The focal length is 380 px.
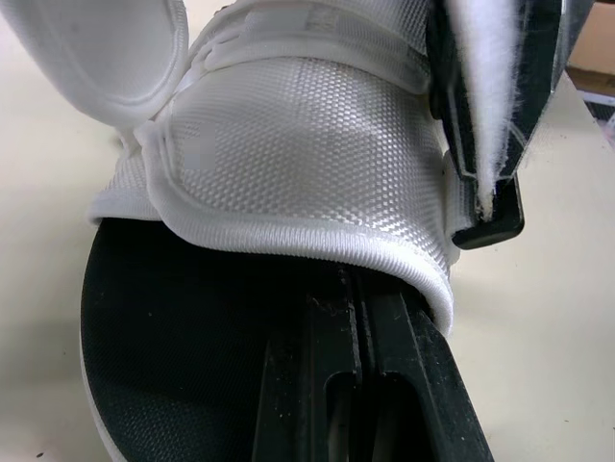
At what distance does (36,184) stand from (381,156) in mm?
120

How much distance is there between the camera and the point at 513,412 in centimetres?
9.7

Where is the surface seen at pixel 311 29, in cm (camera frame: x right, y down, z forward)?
(0.1, -4.4, 8.4)

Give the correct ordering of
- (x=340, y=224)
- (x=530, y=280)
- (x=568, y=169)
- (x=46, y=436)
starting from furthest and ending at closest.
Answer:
(x=568, y=169)
(x=530, y=280)
(x=46, y=436)
(x=340, y=224)

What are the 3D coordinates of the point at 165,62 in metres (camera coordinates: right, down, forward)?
(-0.035, -0.041, 0.093)

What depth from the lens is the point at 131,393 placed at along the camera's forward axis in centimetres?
8.0

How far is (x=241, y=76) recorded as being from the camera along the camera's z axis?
0.280 feet

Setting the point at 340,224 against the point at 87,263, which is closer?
the point at 340,224

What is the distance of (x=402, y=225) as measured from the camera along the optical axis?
0.066m

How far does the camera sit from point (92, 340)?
0.086 meters

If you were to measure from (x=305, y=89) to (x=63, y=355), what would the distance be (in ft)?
0.282

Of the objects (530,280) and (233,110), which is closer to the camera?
(233,110)

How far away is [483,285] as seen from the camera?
0.123 m

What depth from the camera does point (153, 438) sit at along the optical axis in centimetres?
7.6

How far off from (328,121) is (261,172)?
0.017 meters

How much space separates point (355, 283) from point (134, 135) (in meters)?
0.066

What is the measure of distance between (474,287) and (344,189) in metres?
0.078

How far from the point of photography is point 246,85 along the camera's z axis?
8.3 cm

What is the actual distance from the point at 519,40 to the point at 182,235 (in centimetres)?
6.4

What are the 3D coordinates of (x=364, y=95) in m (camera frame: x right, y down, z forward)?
(0.011, -0.028, 0.078)

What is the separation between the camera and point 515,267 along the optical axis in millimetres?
129

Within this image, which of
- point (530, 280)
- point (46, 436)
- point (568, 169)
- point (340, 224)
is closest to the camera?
point (340, 224)
